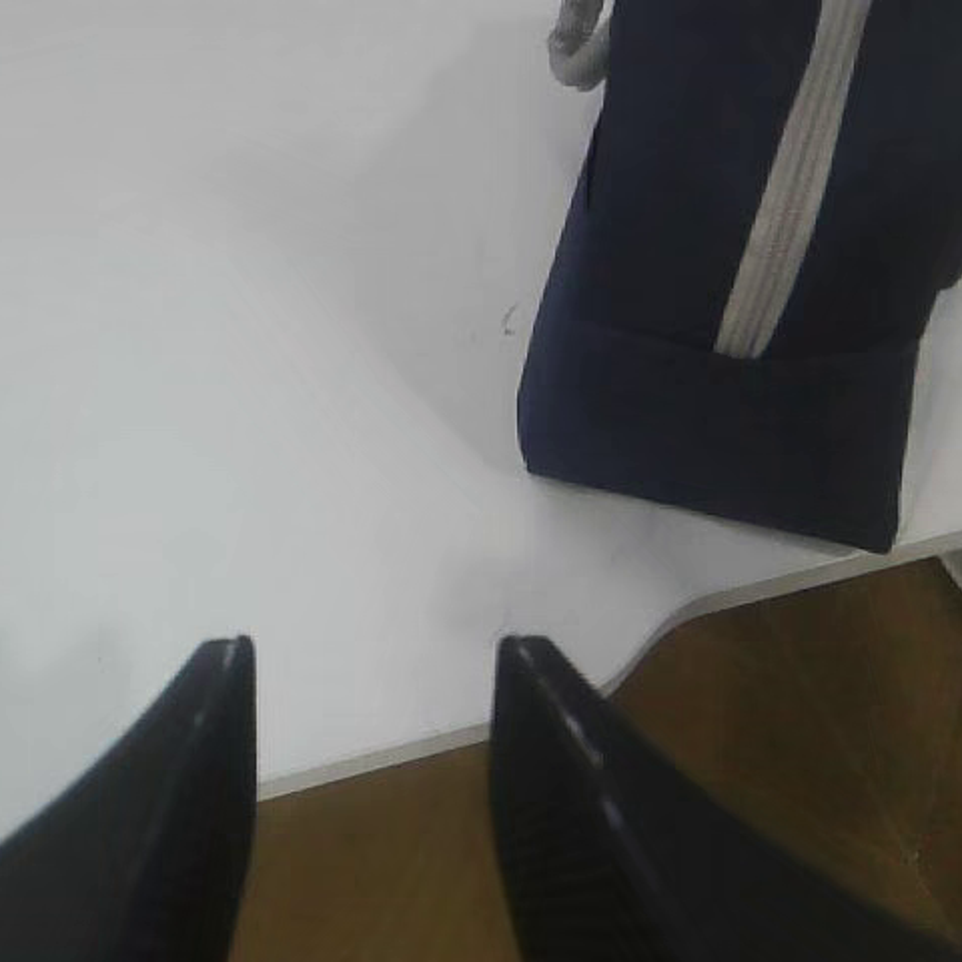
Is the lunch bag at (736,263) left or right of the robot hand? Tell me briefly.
Measured against the claw, the lunch bag at (736,263) lies right.
